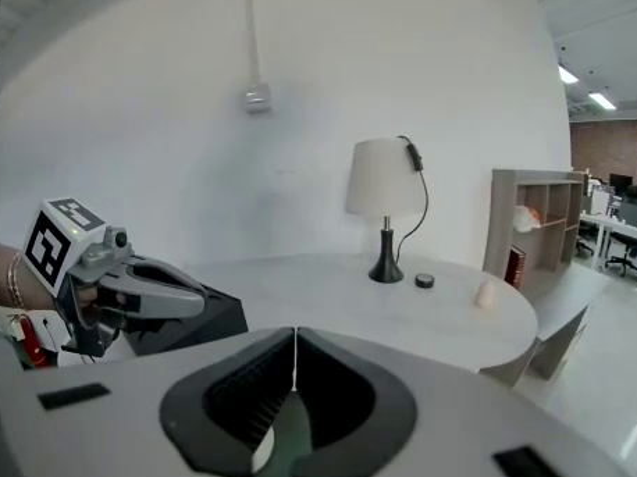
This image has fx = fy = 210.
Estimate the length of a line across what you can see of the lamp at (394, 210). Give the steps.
Real span ≈ 16.8 cm
Edges: (347, 210), (422, 210)
Apparent span = 422 − 347 = 75 px
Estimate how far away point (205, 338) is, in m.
0.321
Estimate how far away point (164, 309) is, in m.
0.174
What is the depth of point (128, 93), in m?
0.628
